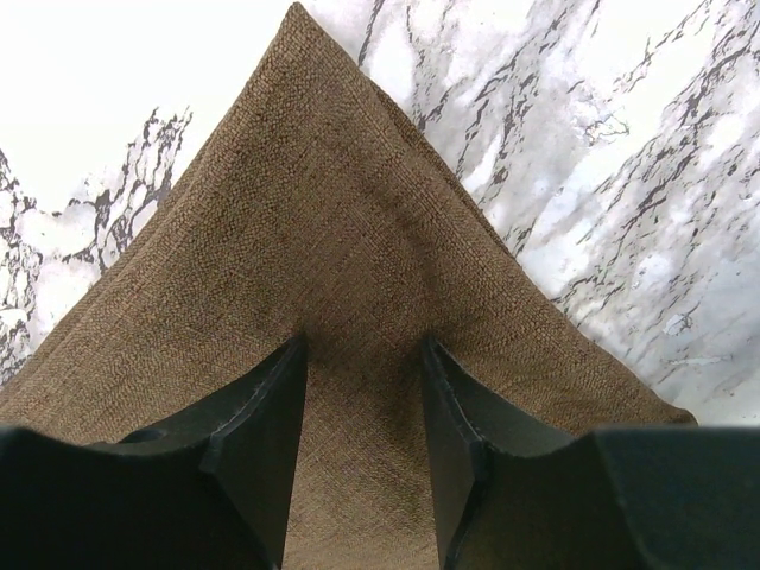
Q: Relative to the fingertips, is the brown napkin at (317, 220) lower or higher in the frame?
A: higher
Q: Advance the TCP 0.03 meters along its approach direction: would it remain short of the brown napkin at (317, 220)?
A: no
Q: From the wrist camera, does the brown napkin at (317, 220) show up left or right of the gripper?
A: left
